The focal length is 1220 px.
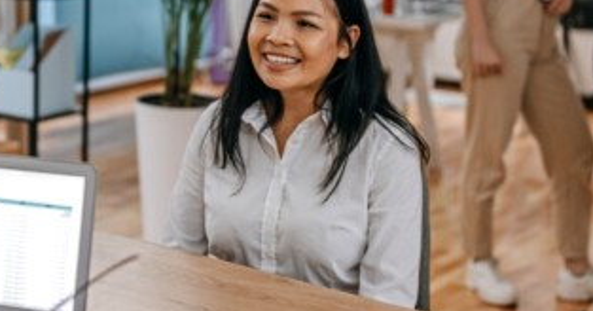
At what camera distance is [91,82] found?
720 centimetres

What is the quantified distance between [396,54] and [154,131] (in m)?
1.86

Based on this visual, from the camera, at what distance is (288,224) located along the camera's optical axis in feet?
6.62

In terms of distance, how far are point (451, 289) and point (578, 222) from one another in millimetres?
444

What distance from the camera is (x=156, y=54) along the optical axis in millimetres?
7753

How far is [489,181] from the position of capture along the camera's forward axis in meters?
3.78

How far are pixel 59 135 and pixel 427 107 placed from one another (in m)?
1.86

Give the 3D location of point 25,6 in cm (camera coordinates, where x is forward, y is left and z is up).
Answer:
(575, 128, 70)

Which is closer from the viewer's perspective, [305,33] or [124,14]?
[305,33]

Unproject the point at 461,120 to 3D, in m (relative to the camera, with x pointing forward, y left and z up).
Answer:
(6.96, -0.93, 0.20)

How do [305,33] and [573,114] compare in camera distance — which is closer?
[305,33]

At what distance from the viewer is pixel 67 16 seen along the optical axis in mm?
6847

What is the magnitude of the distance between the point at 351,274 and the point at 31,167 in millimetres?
651

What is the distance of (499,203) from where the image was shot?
5.09 meters

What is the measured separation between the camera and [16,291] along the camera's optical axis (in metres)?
1.59

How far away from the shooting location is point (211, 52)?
26.1 feet

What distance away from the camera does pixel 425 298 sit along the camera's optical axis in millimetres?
2034

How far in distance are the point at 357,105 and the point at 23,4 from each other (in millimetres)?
3918

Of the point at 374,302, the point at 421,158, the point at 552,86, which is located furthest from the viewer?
the point at 552,86

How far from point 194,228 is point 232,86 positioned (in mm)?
259

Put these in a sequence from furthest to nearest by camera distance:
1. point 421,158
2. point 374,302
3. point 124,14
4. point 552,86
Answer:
point 124,14 → point 552,86 → point 421,158 → point 374,302

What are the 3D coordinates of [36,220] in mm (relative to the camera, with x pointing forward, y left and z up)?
(1580, 336, -85)

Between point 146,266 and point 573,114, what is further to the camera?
point 573,114
